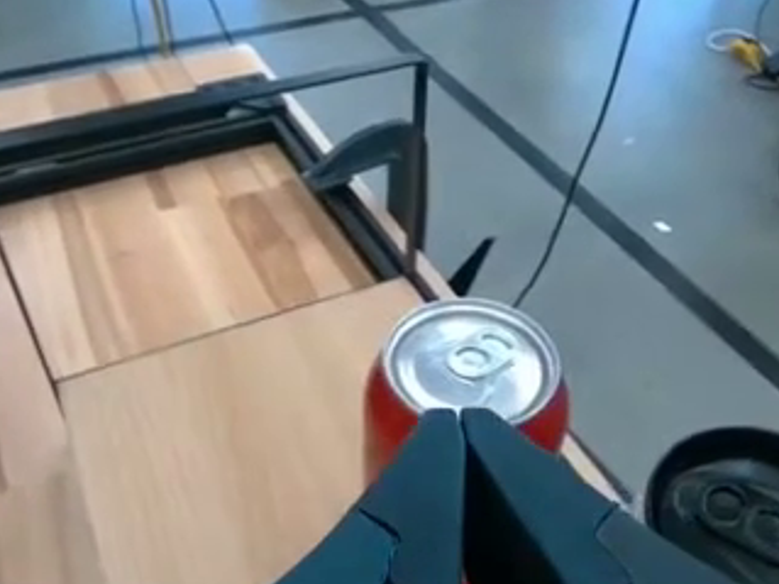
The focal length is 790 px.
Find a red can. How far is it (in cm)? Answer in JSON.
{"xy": [465, 357], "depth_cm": 24.5}
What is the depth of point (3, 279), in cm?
52.0
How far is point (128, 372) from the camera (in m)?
0.400
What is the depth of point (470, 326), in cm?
25.5
